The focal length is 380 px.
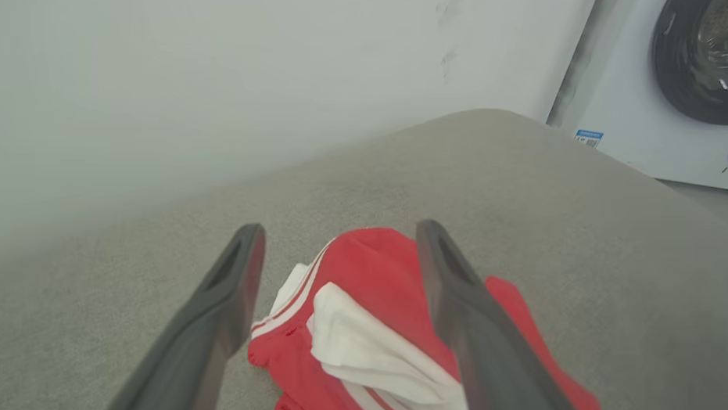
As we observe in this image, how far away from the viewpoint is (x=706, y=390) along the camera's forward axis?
0.899ft

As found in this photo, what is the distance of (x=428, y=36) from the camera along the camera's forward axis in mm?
688

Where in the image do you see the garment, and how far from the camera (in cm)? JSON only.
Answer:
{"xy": [360, 350], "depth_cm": 20.3}

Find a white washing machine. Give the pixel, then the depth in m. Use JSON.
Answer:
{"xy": [720, 52], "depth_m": 0.935}

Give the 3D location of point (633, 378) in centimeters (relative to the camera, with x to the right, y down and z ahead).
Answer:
(19.7, 12.7, 27.5)

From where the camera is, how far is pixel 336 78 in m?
0.620

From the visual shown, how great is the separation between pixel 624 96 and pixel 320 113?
85.8cm

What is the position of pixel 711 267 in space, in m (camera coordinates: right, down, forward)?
(0.340, 0.062, 0.367)

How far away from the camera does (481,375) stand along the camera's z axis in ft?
0.214

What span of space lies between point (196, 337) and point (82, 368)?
24.7 centimetres

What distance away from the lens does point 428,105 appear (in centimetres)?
78.9

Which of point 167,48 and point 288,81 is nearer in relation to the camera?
point 167,48

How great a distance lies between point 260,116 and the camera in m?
0.574

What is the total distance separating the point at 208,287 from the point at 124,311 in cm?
25.4

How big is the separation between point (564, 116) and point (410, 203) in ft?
3.054

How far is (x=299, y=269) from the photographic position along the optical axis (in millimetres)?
299

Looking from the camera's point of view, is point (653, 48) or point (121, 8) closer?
point (121, 8)

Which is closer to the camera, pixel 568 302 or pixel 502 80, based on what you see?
pixel 568 302

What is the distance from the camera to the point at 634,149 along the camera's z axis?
1.110 m
